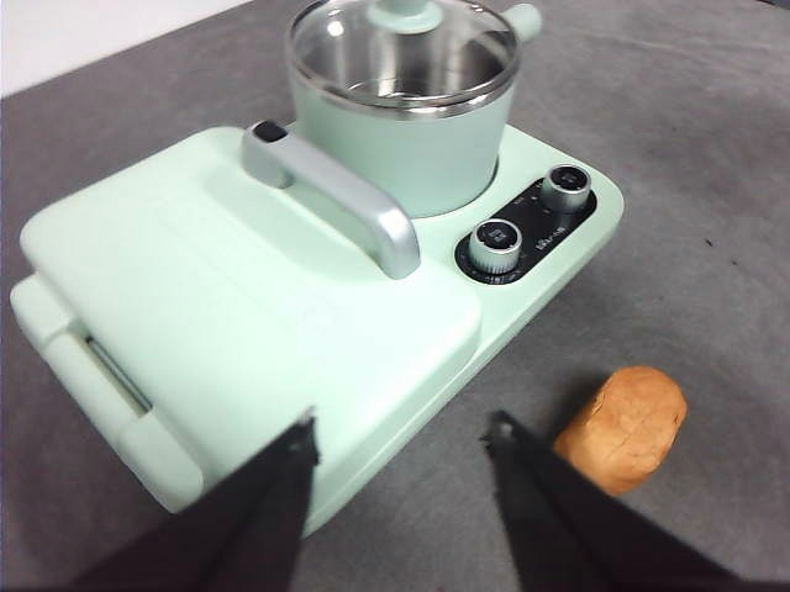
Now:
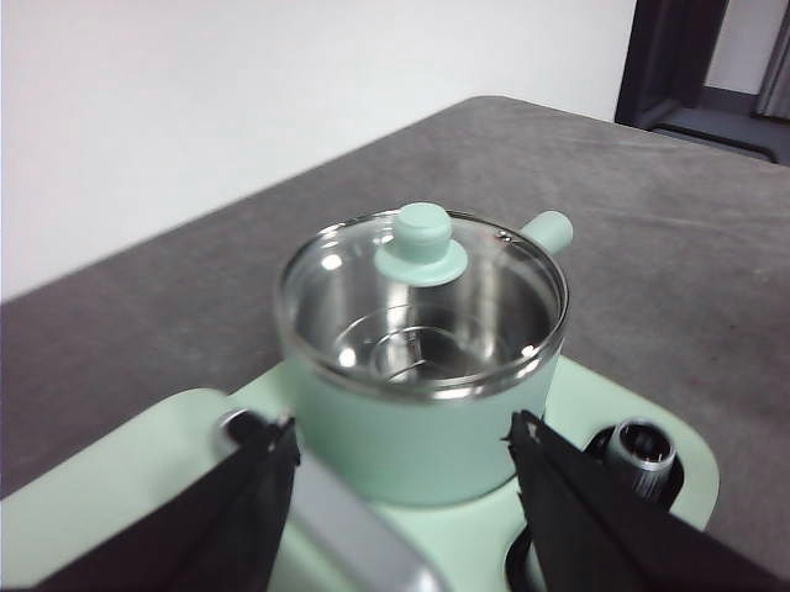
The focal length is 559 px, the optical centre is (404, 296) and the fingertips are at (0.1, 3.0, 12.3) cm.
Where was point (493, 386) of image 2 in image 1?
[454, 108]
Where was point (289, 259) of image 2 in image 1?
[297, 15]
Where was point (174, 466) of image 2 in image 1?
[215, 169]
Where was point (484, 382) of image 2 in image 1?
[448, 104]
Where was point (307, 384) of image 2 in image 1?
[317, 110]
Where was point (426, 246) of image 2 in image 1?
[408, 1]
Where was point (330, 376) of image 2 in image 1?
[334, 99]
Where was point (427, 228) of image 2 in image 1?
out of view
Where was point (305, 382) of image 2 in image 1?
[315, 109]
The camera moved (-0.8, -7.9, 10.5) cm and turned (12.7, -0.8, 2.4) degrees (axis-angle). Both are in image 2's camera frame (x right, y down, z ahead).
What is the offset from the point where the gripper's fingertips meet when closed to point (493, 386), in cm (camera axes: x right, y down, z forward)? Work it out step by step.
Same point in image 1: (454, 108)
Lens distortion: small
With the camera's turn undone = (454, 108) rotated by (-12.7, 0.8, -2.4) degrees = (454, 236)
Disparity in y = 236 - 386 = -150 px
Pixels from centre = 236 - 296 = -60 px
Depth = (focal length * move down - pixels from centre * move ahead) / disparity = (559 * (-7.9) - (-60) * 10.5) / (-150) = (-4416.1 - (-630)) / (-150) = -3786.1 / (-150) = 25.2 cm
Right of the camera = (x - centre x) * depth / focal length = (493 - 404) * 25.2 / 559 = 4.0 cm
Down from the camera = (y - centre y) * depth / focal length = (386 - 296) * 25.2 / 559 = 4.1 cm
Offset = (right, down, depth) - fingertips = (4.0, 4.1, 25.2) - (0.1, 3.0, 12.3) = (3.9, 1.1, 12.9) cm
Is that point where the fingertips would close? no
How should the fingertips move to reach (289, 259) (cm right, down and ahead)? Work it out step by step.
Same point in image 1: (297, 15)
Lens distortion: small
With the camera's turn undone = (297, 15) rotated by (-12.7, 0.8, -2.4) degrees = (305, 161)
Disparity in y = 161 - 259 = -98 px
Pixels from centre = 161 - 296 = -135 px
Depth = (focal length * move down - pixels from centre * move ahead) / disparity = (559 * (-7.9) - (-135) * 10.5) / (-98) = (-4416.1 - (-1417.5)) / (-98) = -2998.6 / (-98) = 30.6 cm
Right of the camera = (x - centre x) * depth / focal length = (289 - 404) * 30.6 / 559 = -6.3 cm
Down from the camera = (y - centre y) * depth / focal length = (259 - 296) * 30.6 / 559 = -2.0 cm
Offset = (right, down, depth) - fingertips = (-6.3, -2.0, 30.6) - (0.1, 3.0, 12.3) = (-6.4, -5.0, 18.3) cm
Is that point where the fingertips would close? no
